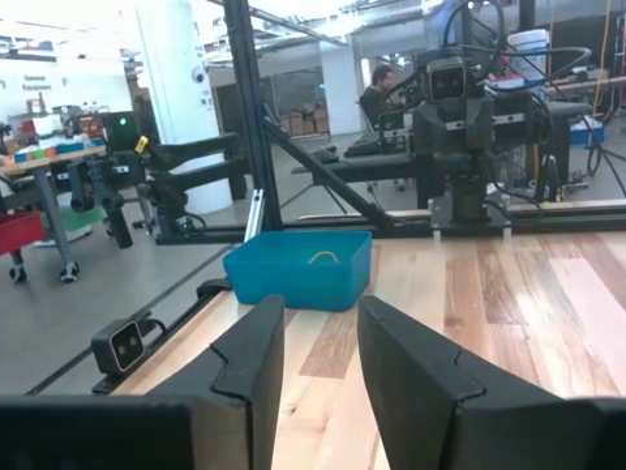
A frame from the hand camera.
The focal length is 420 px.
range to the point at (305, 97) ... 4.27 metres
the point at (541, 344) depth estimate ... 0.42 metres
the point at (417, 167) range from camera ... 1.21 metres
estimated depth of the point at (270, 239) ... 0.65 metres
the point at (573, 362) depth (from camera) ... 0.39 metres
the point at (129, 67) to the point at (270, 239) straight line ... 4.76 metres
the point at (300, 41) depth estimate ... 4.15 metres
